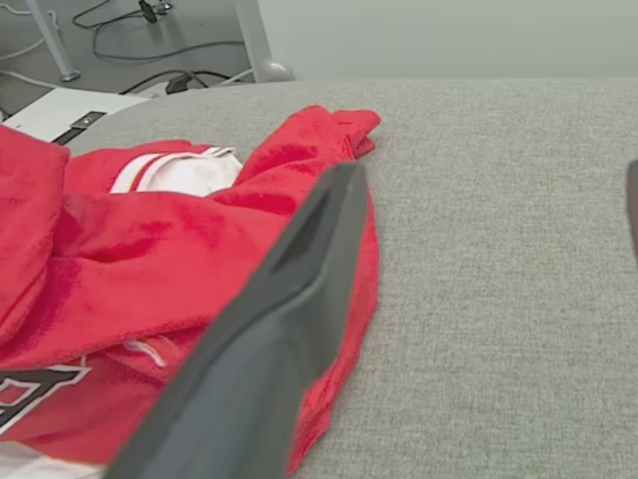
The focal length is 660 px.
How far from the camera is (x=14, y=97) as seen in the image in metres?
1.399

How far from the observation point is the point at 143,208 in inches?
11.74

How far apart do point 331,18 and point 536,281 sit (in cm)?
50.4

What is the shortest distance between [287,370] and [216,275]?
0.192 meters

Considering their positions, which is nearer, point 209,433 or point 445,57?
point 209,433

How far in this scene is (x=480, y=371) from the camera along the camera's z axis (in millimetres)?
263

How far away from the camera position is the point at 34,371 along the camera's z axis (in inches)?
10.24

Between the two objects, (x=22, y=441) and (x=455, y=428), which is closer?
(x=455, y=428)

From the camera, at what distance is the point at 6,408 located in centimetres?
27.5

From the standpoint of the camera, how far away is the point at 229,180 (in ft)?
1.205

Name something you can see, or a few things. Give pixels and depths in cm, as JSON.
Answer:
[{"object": "garment", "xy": [65, 284], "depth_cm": 25.4}]

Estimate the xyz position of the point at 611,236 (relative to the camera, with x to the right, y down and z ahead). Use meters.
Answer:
(0.138, 0.000, 0.295)

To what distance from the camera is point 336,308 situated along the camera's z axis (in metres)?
0.090

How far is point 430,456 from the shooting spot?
0.806 feet

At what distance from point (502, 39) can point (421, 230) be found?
0.408 m

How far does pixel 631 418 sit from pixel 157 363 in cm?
16.8

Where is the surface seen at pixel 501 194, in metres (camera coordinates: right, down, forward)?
(0.095, -0.022, 0.335)

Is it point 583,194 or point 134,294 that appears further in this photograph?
point 583,194
